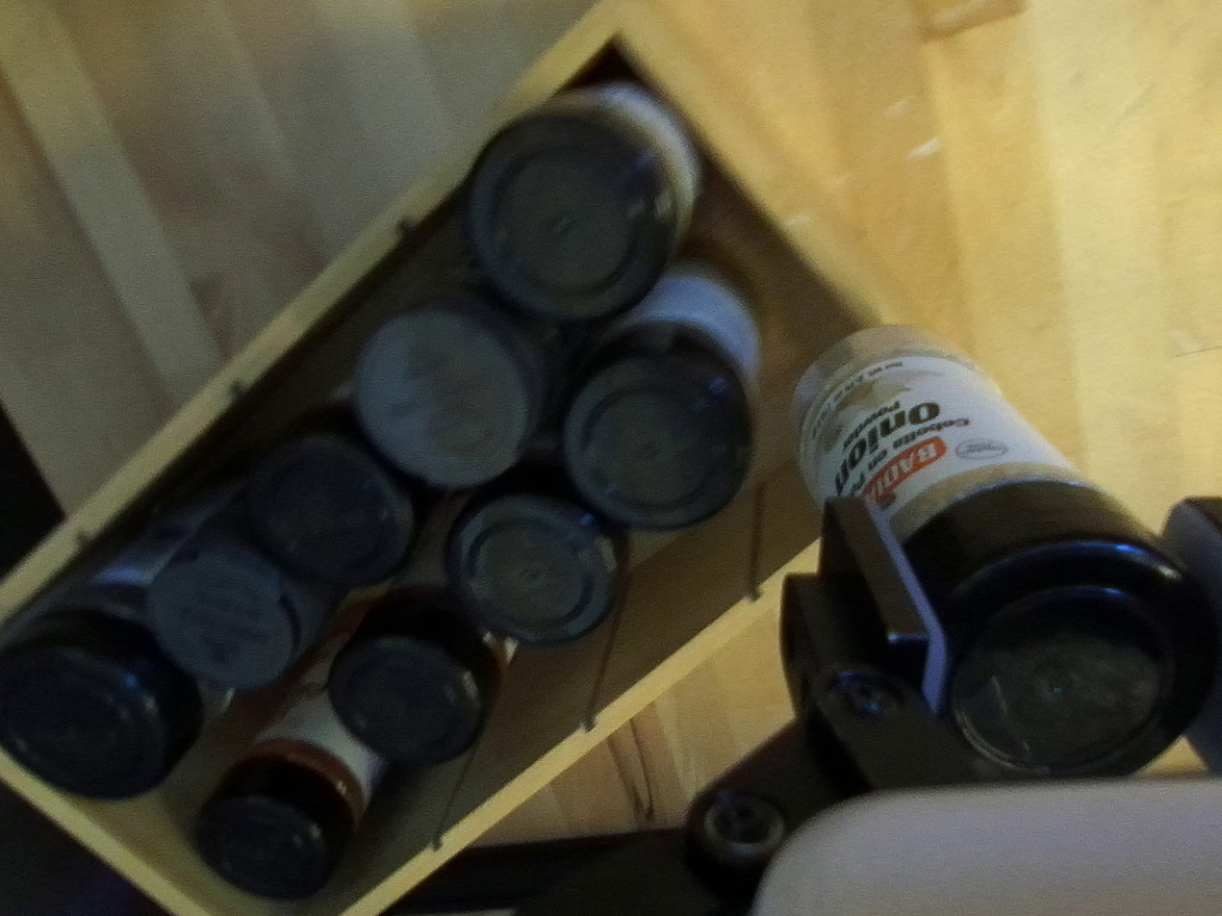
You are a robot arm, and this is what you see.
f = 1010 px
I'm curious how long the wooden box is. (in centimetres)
27.9 centimetres
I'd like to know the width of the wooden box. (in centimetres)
14.6 centimetres
